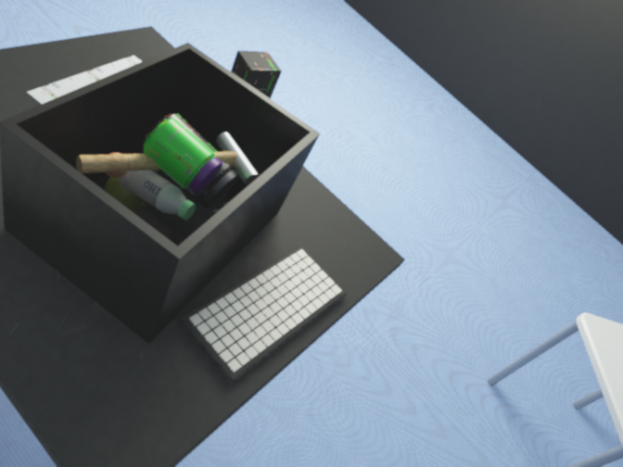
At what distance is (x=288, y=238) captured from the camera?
1.03m

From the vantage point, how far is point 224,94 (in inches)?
36.95

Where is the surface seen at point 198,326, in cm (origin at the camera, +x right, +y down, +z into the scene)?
(-17.8, 14.7, 79.9)

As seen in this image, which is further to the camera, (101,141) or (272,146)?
(272,146)

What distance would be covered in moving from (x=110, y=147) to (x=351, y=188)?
5.048 feet

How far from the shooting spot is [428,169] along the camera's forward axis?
2.70 meters

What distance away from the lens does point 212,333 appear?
802 mm

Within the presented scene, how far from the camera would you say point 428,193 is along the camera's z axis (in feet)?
8.38

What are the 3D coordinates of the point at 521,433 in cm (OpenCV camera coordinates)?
(72.4, 69.1, 182.4)

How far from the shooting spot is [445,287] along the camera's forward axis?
2154mm

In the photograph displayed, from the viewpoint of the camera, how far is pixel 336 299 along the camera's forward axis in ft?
3.13

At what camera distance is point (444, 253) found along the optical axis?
2298mm

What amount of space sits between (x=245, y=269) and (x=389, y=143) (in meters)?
1.93

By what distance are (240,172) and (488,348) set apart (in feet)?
4.99

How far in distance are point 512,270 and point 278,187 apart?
183.3cm

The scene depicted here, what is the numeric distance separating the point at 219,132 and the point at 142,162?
0.27m

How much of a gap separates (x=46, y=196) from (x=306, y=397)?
110.4cm

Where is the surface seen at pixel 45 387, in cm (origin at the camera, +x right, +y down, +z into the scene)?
(-35.6, 20.7, 66.6)

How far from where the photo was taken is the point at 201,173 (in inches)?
29.26
